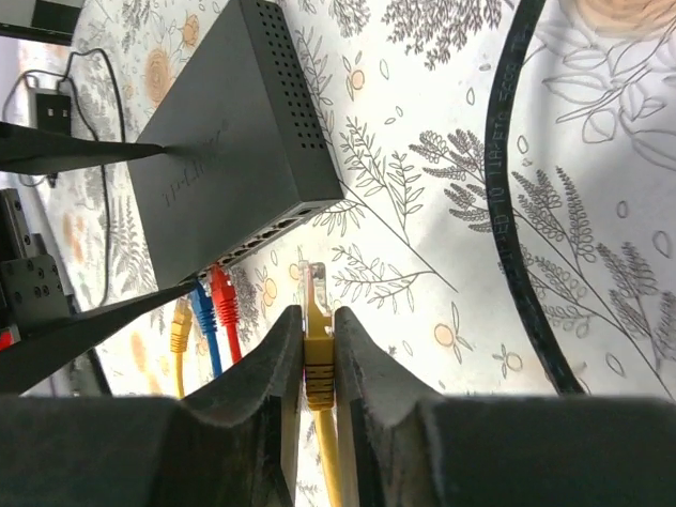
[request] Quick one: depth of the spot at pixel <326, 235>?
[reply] The depth is 8.5 in.
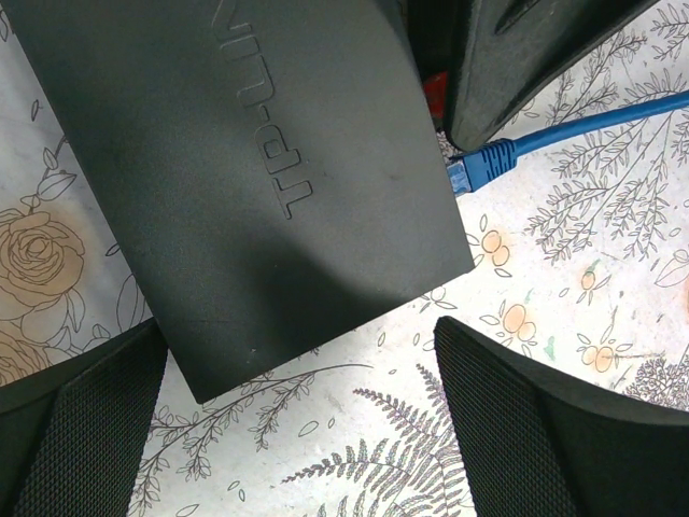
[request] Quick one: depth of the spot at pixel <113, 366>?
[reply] The depth is 4.0 in.
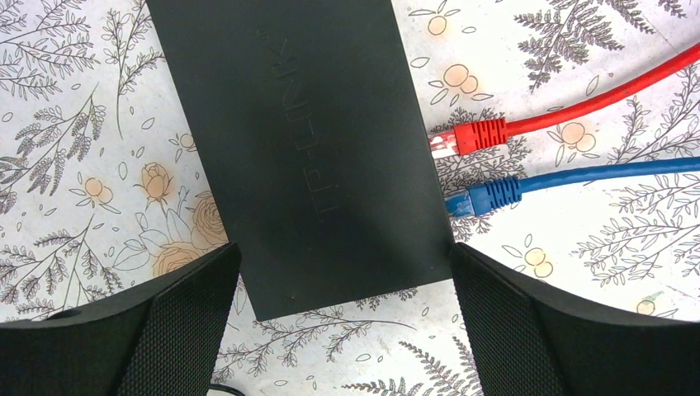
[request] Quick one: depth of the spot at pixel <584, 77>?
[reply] The depth is 6.2 in.
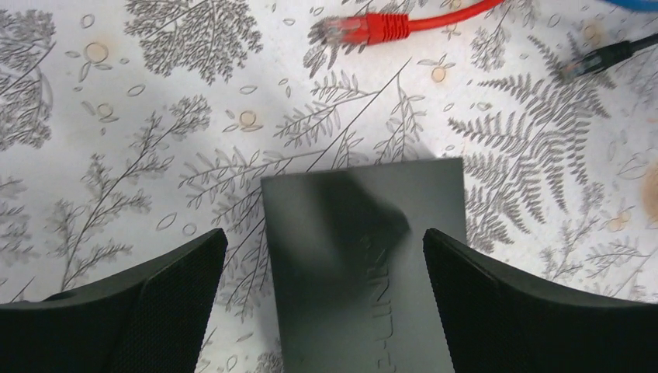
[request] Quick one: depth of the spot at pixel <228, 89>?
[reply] The depth is 6.4 in.
